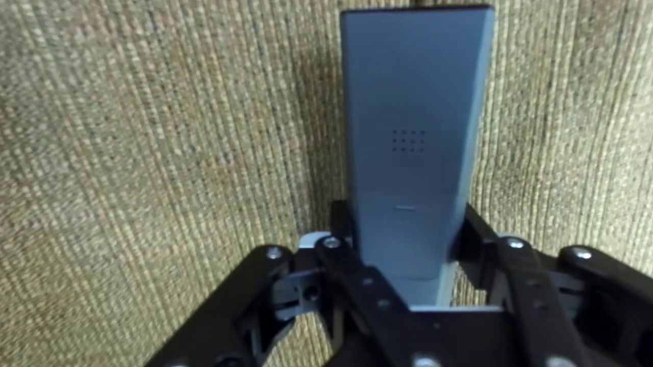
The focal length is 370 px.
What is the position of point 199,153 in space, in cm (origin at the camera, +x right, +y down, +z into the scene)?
(-4.8, -1.2, 13.9)

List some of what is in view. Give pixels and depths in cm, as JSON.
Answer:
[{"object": "remote", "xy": [405, 137], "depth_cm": 12.0}]

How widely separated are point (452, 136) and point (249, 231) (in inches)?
3.41

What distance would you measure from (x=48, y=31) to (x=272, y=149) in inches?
3.12

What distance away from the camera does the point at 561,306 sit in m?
0.09

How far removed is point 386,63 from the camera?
109mm

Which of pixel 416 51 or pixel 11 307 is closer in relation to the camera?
pixel 416 51

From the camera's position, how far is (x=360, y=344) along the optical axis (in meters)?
0.08

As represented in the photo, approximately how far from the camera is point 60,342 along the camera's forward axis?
163mm

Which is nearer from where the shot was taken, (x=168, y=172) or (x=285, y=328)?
(x=285, y=328)

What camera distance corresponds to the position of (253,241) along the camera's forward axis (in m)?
0.15

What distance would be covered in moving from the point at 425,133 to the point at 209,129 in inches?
2.99

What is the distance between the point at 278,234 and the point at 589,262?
108mm

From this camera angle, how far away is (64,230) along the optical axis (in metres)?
0.14

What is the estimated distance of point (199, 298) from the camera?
0.533 feet

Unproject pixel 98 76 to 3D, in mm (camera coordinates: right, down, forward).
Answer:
(-77, -36, 125)

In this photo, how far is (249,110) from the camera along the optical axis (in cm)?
13.5

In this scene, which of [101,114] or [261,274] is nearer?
[261,274]
